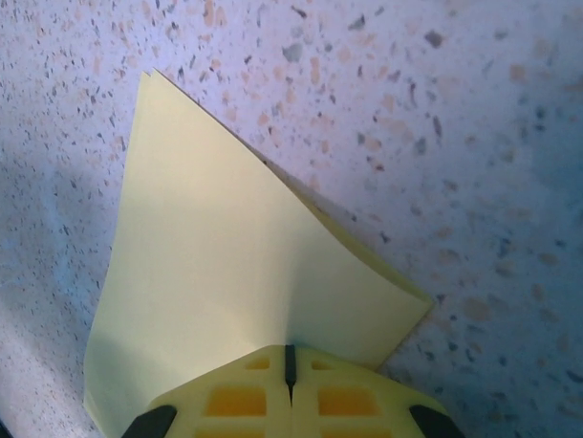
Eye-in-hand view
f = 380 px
point (52,330) vs point (174,75) depth delta: 4.3 in
point (111,435) vs point (452,390) depth delta: 4.6 in
point (433,148) distance to camera: 2.5 in
